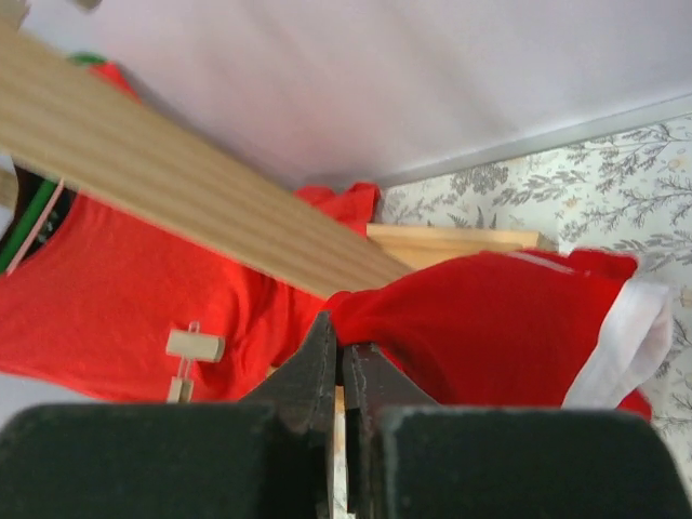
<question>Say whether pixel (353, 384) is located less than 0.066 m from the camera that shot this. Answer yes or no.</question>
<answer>no</answer>
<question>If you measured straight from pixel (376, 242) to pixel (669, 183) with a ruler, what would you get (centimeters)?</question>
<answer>A straight line from pixel (376, 242) to pixel (669, 183) would be 32.6 cm long.</answer>
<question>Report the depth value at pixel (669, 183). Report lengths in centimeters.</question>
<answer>Pixel (669, 183) sits 43.9 cm from the camera.</answer>
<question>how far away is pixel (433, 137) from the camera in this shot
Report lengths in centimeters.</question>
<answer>Pixel (433, 137) appears at a camera distance of 61.4 cm.</answer>
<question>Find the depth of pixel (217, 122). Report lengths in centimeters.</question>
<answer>The camera sees pixel (217, 122) at a depth of 66.9 cm.</answer>
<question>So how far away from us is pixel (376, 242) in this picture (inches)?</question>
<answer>Measured from the camera, pixel (376, 242) is 24.5 in away.</answer>
